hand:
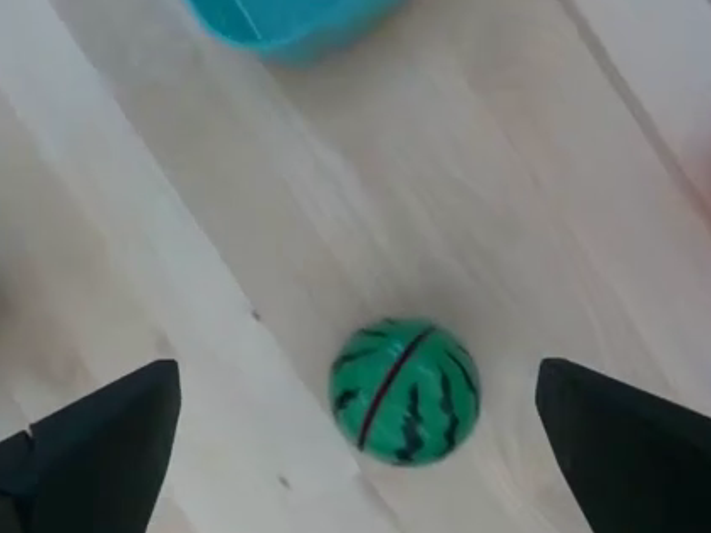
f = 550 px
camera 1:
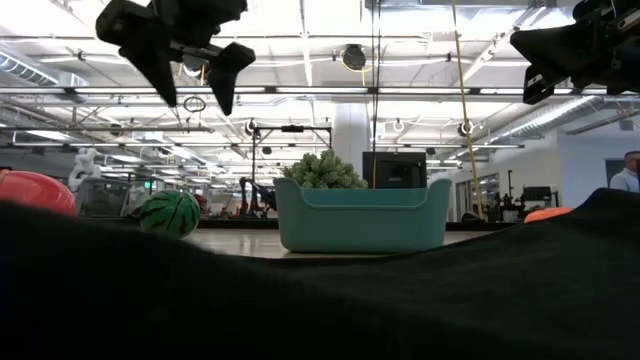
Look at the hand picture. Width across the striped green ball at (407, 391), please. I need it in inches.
2.2 inches
